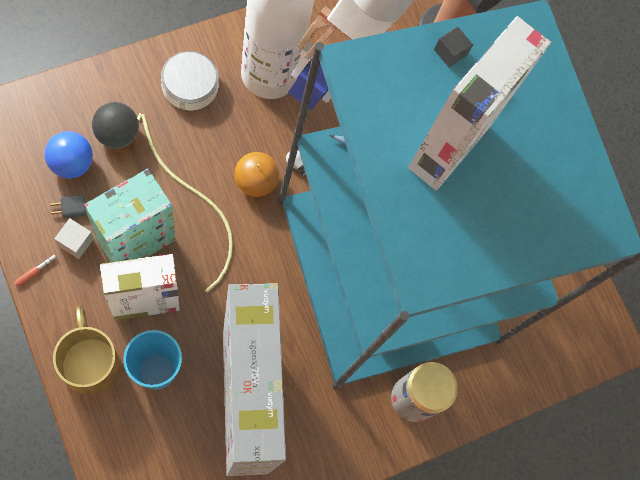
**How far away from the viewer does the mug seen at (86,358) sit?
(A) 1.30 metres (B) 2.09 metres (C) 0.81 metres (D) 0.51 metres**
A

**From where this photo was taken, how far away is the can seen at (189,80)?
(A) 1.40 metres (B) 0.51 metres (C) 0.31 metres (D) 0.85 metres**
A

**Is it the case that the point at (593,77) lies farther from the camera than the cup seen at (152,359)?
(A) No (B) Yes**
B

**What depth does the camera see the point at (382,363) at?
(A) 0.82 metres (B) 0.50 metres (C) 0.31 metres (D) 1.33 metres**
D

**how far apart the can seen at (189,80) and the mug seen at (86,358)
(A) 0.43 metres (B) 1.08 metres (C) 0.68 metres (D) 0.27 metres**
A

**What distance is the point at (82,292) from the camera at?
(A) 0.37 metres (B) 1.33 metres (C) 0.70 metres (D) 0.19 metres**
B

